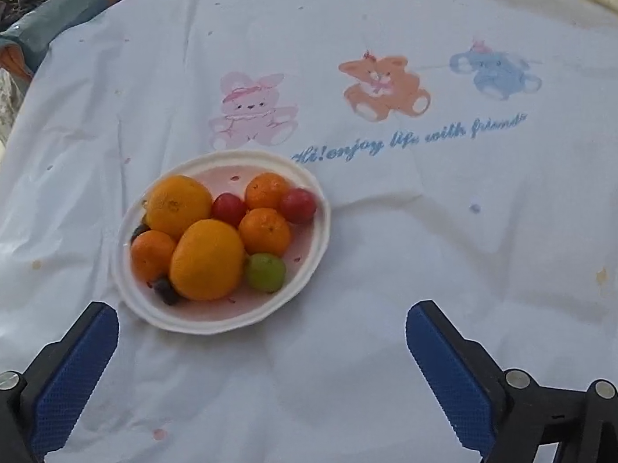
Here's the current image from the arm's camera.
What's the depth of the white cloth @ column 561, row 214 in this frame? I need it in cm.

I'd say 23.5 cm.

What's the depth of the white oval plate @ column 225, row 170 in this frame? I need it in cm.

I'd say 37.3 cm.

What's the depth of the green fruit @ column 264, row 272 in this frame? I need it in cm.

I'd say 26.7 cm.

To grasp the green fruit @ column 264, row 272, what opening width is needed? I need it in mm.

Close to 30 mm.

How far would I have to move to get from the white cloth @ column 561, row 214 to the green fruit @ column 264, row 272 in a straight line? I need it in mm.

That's roughly 268 mm.

